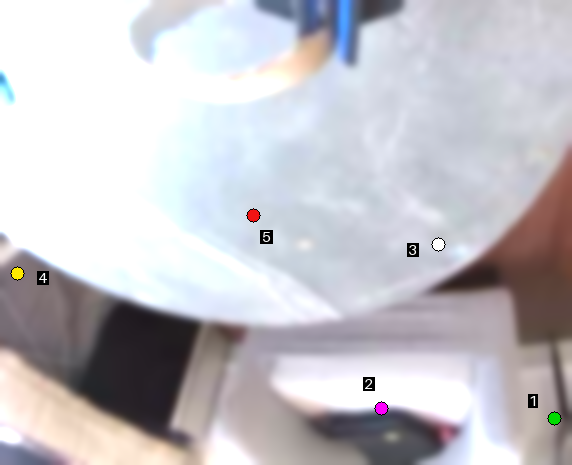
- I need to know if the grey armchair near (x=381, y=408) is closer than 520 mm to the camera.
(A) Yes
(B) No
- B
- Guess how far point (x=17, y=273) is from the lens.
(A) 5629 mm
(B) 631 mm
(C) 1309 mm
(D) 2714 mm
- C
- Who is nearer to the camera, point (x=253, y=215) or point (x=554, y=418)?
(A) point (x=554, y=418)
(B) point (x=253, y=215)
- B
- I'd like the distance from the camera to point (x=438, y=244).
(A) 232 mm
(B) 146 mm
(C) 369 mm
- A
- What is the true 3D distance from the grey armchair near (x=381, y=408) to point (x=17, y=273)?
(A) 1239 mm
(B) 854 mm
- A
